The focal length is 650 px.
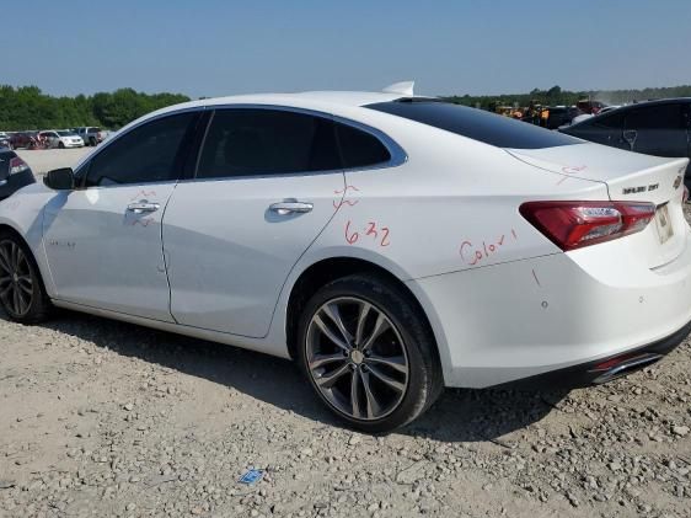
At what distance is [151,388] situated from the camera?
368 cm

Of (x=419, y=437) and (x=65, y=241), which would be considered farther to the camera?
(x=65, y=241)

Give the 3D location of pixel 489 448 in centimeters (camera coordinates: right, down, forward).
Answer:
(64, 83, 285)

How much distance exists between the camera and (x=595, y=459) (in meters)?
2.69

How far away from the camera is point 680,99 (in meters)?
8.95

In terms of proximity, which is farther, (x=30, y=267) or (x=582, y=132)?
(x=582, y=132)

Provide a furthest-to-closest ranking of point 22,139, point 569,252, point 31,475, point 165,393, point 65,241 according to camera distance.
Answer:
point 22,139
point 65,241
point 165,393
point 31,475
point 569,252

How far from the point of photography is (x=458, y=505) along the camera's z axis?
2.48 meters

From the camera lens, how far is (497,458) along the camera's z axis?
109 inches

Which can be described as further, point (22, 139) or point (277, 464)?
point (22, 139)

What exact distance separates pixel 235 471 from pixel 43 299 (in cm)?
260

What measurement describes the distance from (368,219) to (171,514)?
144cm

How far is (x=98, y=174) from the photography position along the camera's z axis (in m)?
4.23

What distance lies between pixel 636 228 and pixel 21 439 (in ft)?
9.78

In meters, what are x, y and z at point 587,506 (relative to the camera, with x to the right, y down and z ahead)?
(0.90, 0.92, 2.41)

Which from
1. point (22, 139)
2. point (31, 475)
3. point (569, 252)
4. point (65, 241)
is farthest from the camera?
point (22, 139)

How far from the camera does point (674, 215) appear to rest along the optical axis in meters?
2.99

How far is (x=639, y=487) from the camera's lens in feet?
8.16

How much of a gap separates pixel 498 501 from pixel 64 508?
1.73 meters

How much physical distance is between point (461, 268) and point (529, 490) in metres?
0.90

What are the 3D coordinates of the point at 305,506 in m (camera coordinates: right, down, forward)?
(-0.16, 0.97, 2.54)

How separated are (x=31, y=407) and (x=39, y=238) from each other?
1409 millimetres

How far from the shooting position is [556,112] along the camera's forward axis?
1088 inches
